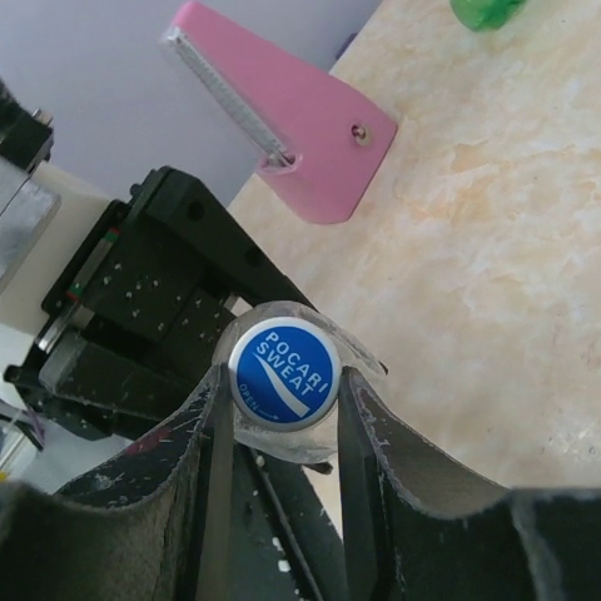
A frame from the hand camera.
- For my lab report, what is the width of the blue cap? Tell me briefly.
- The physical width of the blue cap comes out to 2.7 centimeters.
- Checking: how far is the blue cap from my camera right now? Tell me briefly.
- The distance from the camera to the blue cap is 13.6 centimeters.
